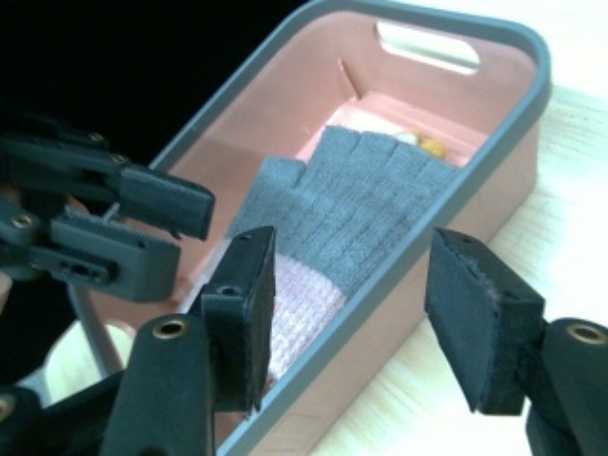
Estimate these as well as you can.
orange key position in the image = Not in this picture.
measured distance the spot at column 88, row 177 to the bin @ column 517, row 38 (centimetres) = 20.6
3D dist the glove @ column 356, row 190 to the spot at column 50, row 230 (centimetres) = 15.0
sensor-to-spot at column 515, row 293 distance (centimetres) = 6.7
